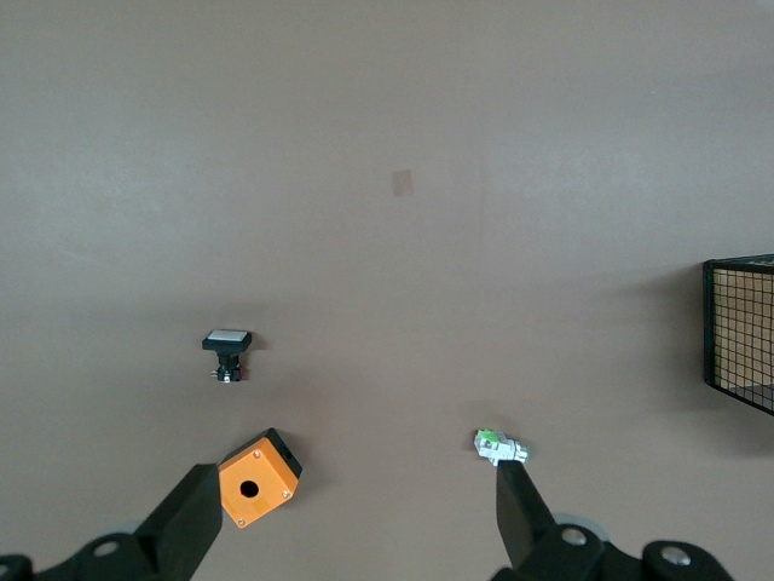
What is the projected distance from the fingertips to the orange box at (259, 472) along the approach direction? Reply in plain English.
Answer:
0.357 m from the fingertips.
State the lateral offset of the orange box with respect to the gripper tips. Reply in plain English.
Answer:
0.141 m to the left to line up with the orange box.
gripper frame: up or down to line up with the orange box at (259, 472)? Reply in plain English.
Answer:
In the gripper's frame, the vertical direction toward the orange box at (259, 472) is down.
